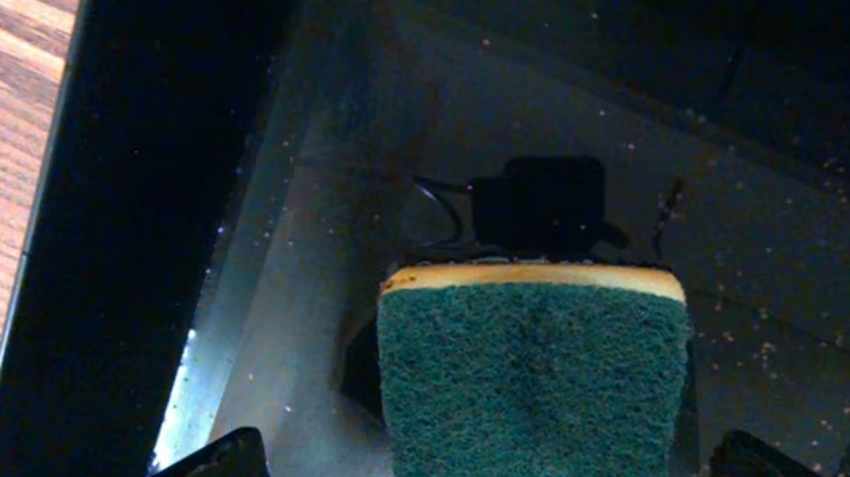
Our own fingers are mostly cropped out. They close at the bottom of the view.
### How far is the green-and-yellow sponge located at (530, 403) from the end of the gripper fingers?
1.4cm from the fingertips.

